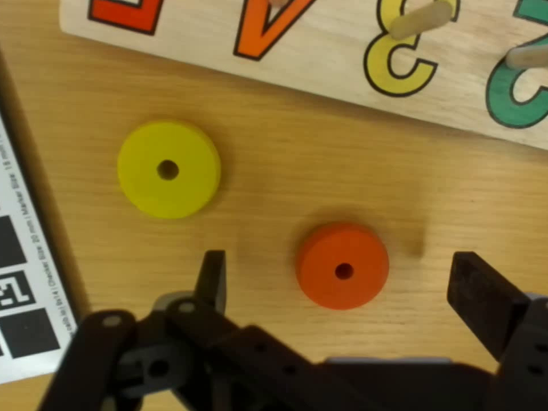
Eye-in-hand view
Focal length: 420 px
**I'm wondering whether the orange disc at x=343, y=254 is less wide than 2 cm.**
no

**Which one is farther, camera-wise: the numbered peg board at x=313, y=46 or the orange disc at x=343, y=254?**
orange disc

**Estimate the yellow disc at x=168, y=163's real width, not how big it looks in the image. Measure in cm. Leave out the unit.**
3.7

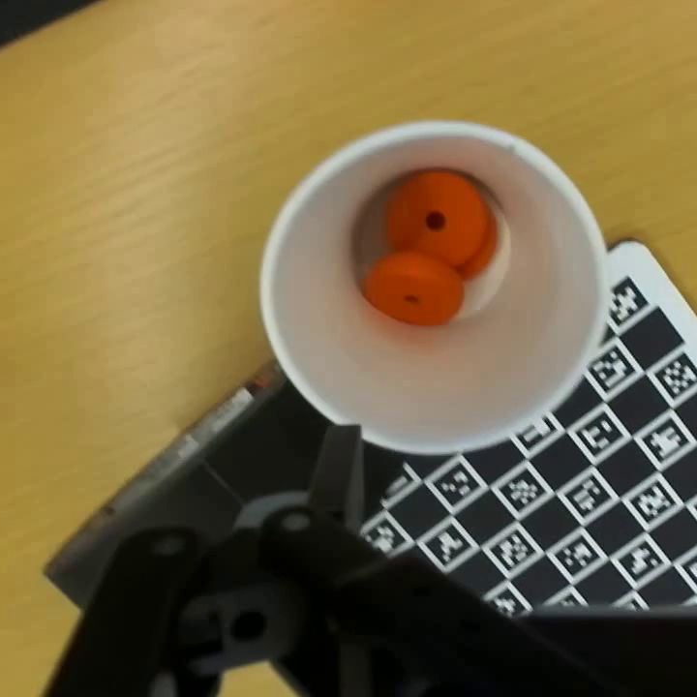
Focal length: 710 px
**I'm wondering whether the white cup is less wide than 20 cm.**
yes

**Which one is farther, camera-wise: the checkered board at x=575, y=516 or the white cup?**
checkered board

